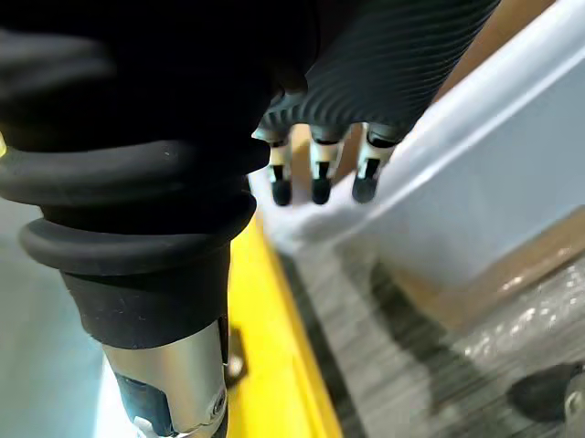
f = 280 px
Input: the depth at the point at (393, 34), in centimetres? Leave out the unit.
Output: 6.2
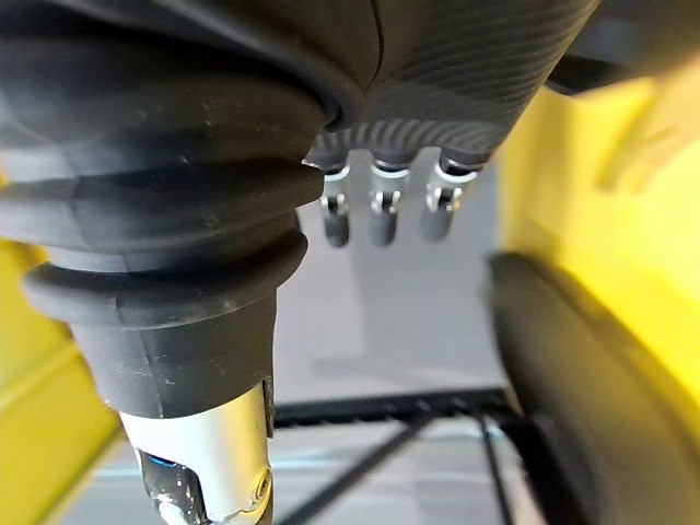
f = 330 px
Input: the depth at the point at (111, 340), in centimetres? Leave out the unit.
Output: 6.4
